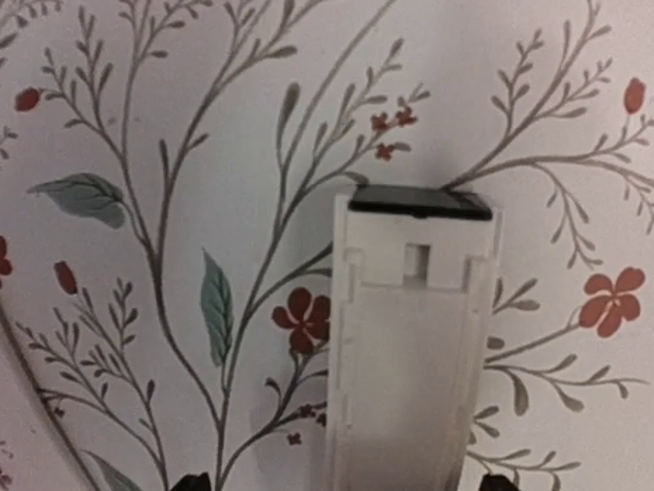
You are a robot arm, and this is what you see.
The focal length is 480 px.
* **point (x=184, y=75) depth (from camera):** 10.1 centimeters
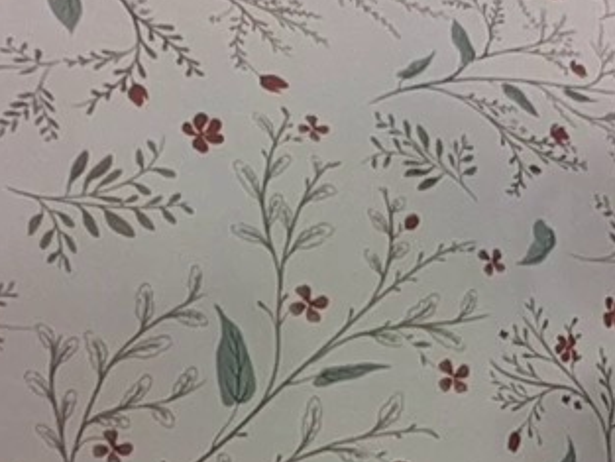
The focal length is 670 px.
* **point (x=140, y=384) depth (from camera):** 21.6 centimeters
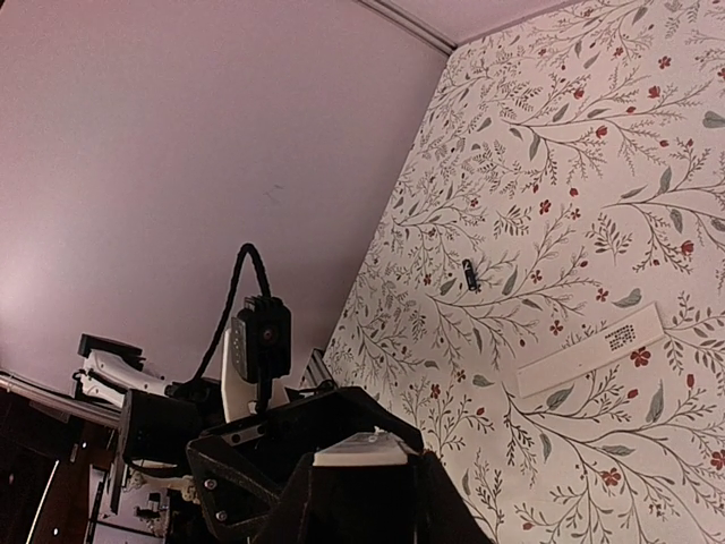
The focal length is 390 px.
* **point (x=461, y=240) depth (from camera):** 50.0 centimeters
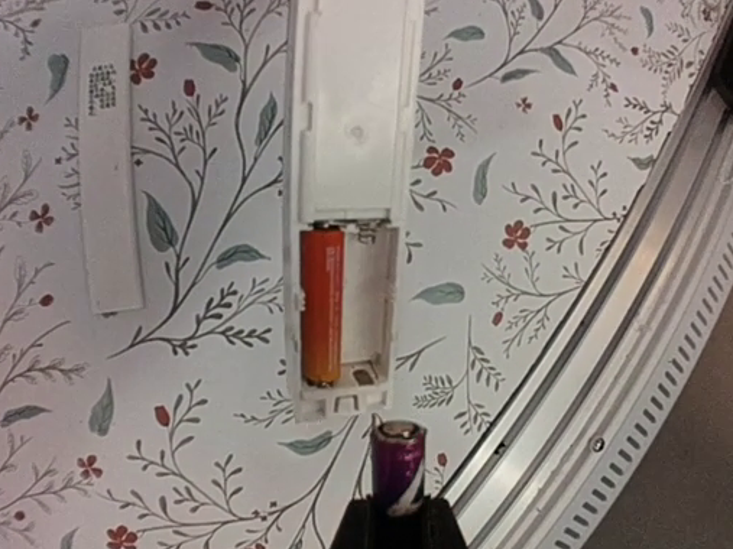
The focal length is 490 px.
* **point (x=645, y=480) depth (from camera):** 30.5 centimeters
